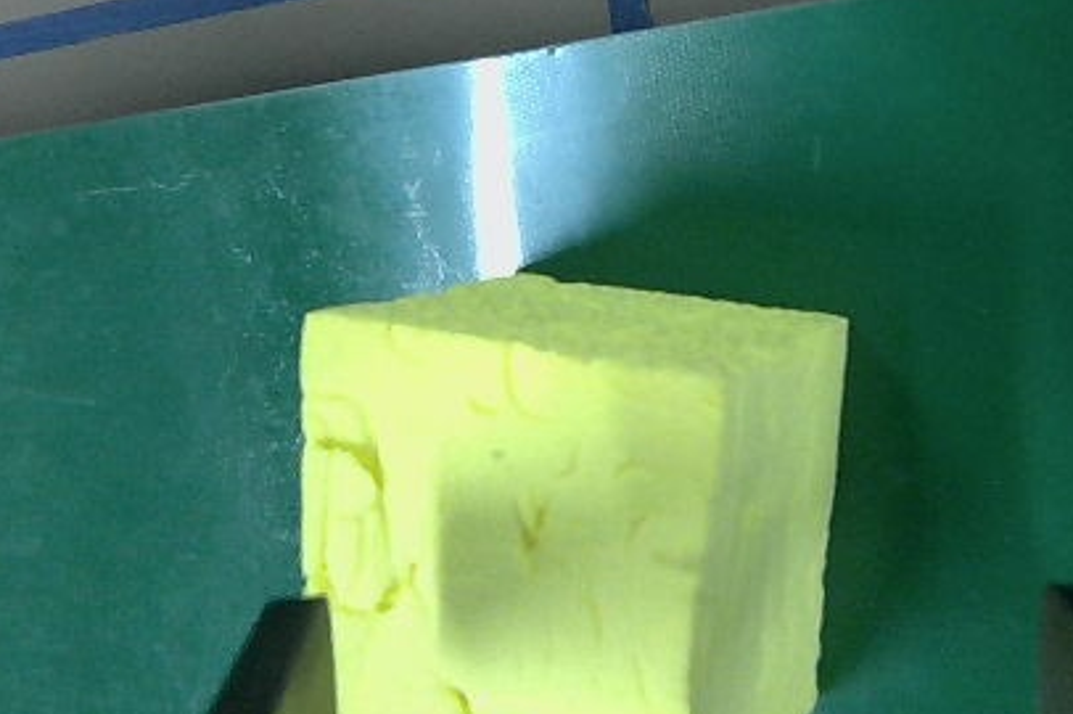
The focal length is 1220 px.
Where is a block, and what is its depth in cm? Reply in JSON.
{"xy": [566, 485], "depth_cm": 14.8}
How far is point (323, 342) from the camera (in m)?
0.164
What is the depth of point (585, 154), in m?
0.204
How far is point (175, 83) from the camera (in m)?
0.328
